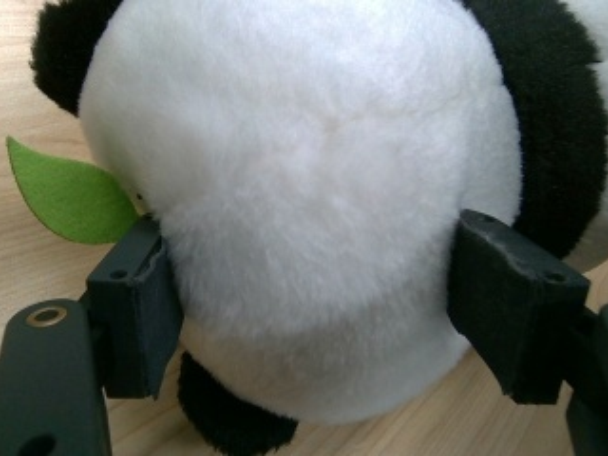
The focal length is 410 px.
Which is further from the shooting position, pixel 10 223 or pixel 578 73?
pixel 10 223

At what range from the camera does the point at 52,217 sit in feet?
0.331

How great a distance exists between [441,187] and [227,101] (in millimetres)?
45

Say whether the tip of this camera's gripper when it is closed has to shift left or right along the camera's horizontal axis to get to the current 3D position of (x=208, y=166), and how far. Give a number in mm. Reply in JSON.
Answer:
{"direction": "left", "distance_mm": 19}

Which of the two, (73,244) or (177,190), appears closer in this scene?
(177,190)

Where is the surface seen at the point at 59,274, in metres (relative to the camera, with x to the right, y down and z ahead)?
(-0.083, 0.016, 0.134)

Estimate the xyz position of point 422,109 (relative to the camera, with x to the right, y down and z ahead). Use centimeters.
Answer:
(2.3, -2.3, 8.2)

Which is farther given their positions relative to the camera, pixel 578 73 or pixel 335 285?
pixel 578 73

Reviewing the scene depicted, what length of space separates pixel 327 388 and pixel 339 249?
0.032 metres

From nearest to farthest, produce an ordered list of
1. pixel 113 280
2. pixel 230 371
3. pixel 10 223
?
1. pixel 113 280
2. pixel 230 371
3. pixel 10 223

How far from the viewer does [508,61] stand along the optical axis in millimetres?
97

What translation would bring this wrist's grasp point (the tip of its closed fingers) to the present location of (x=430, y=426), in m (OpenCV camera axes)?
(0.051, 0.073, 0.057)

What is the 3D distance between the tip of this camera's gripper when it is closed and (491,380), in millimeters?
138

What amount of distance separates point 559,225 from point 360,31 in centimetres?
7.2

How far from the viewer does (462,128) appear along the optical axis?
0.087 m

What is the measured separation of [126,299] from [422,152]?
61 millimetres

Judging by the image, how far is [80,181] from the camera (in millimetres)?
101

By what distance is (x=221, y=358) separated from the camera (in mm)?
88

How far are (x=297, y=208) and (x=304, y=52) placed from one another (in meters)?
0.029

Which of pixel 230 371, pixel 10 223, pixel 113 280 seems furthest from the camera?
pixel 10 223

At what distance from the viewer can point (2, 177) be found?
0.466ft

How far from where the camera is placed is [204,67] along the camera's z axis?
7.6cm

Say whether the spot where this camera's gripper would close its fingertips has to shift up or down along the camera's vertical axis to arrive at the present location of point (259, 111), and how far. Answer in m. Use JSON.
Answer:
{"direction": "up", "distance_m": 0.029}

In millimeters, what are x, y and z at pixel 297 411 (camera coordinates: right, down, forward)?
(-2, 41, 93)

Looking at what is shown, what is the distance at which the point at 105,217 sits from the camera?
0.108 m

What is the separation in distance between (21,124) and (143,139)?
0.113 m

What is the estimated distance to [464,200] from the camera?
9.2 cm
